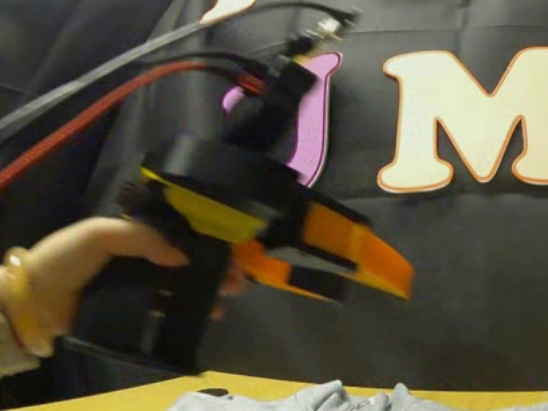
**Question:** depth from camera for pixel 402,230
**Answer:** about 66.5 centimeters

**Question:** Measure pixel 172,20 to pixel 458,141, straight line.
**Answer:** about 107.9 centimeters

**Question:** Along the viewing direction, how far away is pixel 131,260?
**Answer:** about 22.8 centimeters

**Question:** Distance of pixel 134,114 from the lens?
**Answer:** about 120.1 centimeters

